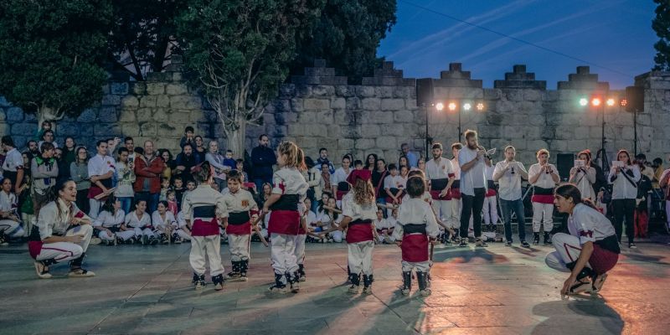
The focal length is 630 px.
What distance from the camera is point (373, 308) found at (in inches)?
248

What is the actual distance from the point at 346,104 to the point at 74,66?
725 cm

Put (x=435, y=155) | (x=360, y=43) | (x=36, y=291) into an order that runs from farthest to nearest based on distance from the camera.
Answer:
(x=360, y=43) → (x=435, y=155) → (x=36, y=291)

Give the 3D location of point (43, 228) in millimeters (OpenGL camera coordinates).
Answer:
(-3801, -793, -8203)

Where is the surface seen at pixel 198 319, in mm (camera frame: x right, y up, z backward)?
(-1264, -1403, -5797)

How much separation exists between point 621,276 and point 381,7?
19214 mm

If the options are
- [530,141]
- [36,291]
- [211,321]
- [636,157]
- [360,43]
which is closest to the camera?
[211,321]

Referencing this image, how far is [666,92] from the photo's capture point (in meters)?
19.4

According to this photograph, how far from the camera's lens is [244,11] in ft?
47.7

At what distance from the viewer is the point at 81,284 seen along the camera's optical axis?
25.7 feet

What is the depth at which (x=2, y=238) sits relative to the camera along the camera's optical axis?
12375mm

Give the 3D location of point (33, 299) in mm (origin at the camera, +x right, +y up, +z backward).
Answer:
(-3269, -1432, -6820)

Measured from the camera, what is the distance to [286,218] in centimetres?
728

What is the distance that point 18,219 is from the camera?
12.5 metres

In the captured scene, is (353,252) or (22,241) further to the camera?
(22,241)

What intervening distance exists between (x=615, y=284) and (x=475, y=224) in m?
4.16

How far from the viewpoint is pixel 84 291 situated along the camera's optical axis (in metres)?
7.33

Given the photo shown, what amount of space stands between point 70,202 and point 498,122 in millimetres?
13520

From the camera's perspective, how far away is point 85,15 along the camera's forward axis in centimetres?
1456

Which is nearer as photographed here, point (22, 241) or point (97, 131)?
point (22, 241)

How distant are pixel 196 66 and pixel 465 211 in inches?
288

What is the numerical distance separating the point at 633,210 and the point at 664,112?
8.83 meters

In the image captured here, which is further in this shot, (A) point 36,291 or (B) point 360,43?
(B) point 360,43
